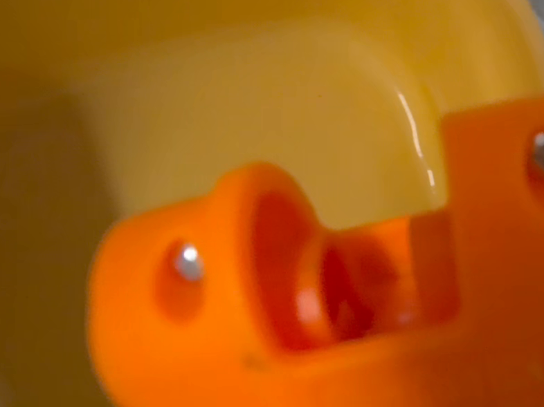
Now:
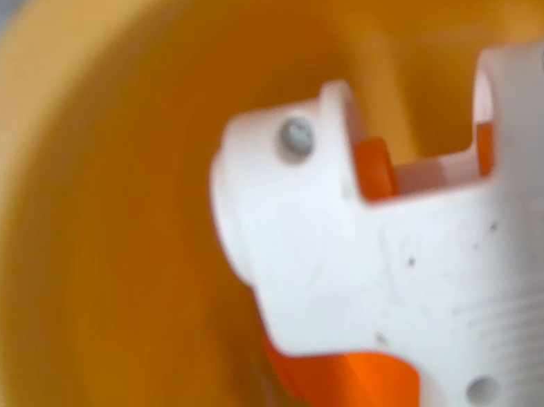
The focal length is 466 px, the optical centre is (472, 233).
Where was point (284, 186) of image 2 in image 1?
moved
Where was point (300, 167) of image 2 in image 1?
moved
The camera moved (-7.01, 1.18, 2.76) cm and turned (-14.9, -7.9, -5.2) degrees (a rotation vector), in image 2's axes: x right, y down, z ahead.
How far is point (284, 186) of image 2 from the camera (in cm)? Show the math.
Match in image 1: it moved, so can't triangulate
Depth ~ 5.0 cm
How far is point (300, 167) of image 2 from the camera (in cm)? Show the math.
Match in image 1: it moved, so can't triangulate
Depth ~ 5.1 cm
